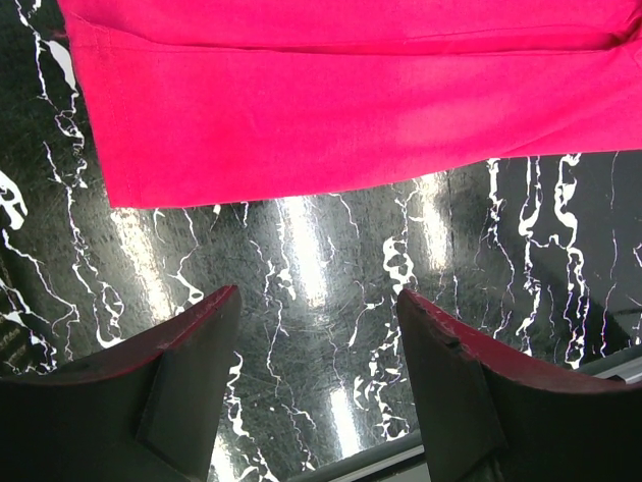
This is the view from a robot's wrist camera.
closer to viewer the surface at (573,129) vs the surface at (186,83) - the surface at (186,83)
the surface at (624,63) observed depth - 309 millimetres
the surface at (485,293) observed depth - 360 millimetres
